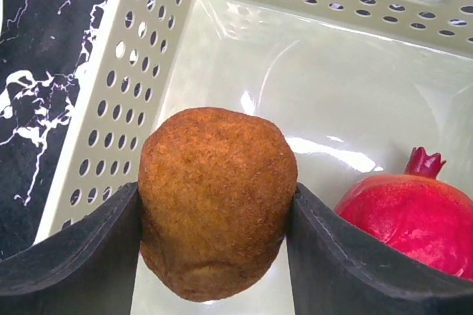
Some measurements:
Q1. When laying out callouts, which side of the red pomegranate, left or right, is farther from the gripper?
A1. Right.

Q2. If the gripper must move toward the red pomegranate, should it shift left or right in this view?
A2. Right.

